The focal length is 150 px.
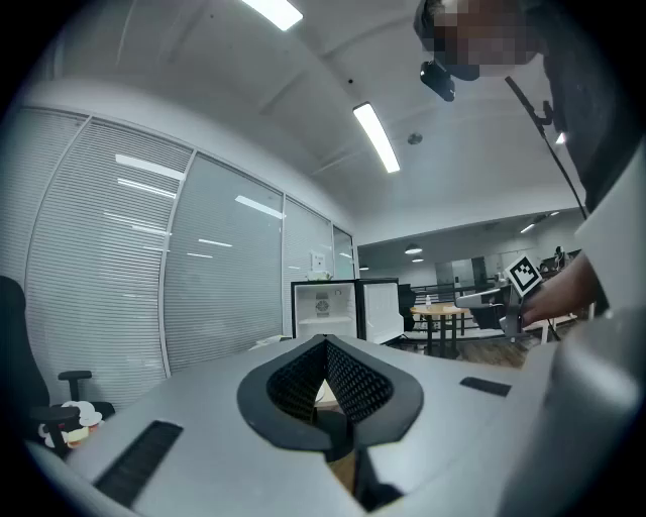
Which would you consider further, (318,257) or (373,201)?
(373,201)

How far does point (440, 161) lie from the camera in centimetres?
234.5

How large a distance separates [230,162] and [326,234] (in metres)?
1.73

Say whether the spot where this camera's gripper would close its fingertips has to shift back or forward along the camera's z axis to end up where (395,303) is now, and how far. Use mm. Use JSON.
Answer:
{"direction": "forward", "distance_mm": 940}

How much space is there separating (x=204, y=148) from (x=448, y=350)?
12.990 feet

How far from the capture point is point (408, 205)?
114.08 inches

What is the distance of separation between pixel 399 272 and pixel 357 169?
283.6 centimetres

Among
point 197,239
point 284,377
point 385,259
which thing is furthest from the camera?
point 385,259

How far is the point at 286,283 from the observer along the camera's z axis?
1692 millimetres

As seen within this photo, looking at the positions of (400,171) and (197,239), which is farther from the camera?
(400,171)

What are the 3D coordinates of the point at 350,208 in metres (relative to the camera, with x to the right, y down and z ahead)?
(0.691, -1.286, 3.543)

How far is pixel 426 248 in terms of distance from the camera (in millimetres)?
3557

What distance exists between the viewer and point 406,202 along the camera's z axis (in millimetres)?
2919

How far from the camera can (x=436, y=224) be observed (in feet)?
8.37

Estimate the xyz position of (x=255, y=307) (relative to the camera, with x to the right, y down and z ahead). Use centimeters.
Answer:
(-63.0, 43.6, 136.0)

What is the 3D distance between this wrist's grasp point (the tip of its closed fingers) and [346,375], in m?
0.04

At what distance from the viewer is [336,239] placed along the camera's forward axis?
290.9 centimetres

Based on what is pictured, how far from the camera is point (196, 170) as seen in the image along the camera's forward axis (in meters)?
1.01

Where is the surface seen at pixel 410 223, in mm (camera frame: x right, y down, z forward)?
(1826, -790, 2867)

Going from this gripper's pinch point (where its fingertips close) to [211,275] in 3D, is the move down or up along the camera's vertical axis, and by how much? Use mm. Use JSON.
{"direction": "down", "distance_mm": 55}

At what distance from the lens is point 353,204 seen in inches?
143.41

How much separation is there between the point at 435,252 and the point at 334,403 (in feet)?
13.78

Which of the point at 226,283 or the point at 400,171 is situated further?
the point at 400,171

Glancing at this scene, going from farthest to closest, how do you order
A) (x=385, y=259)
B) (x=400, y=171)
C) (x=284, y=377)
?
1. (x=385, y=259)
2. (x=400, y=171)
3. (x=284, y=377)

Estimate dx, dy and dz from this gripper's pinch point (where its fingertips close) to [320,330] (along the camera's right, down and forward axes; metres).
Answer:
(-0.020, 0.466, 0.983)

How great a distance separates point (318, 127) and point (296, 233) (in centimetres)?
182.1

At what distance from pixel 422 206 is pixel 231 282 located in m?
3.48
